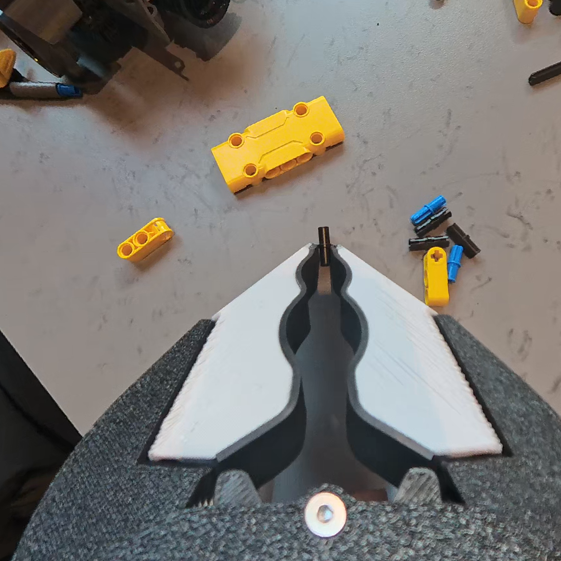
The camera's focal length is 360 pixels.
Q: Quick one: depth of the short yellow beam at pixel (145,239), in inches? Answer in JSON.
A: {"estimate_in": 6.6}
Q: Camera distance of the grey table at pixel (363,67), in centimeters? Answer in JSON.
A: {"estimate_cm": 16.9}
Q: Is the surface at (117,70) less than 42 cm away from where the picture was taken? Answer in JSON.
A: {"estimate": true}
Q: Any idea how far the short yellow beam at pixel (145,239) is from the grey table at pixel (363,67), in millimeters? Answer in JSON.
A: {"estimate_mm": 130}
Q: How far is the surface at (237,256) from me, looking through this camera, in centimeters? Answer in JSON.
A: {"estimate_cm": 16.2}
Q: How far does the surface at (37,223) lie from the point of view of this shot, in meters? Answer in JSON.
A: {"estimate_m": 0.185}
